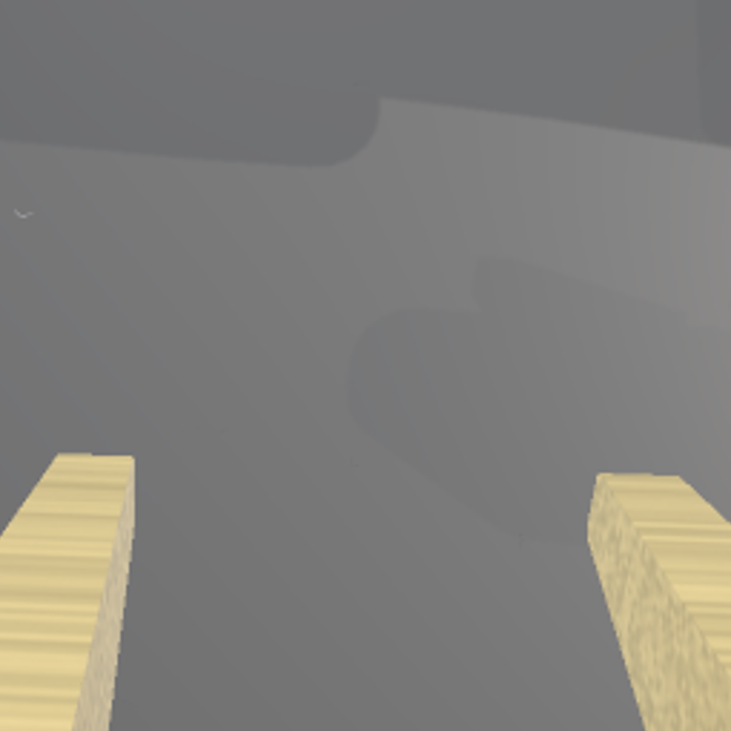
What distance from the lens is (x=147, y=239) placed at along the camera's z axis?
0.198 meters

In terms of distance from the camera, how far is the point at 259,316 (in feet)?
0.659

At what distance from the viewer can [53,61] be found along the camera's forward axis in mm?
187

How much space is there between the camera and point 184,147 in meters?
0.191

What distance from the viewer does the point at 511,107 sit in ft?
0.603

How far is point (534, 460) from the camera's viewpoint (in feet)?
0.675

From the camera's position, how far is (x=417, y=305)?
0.648 ft
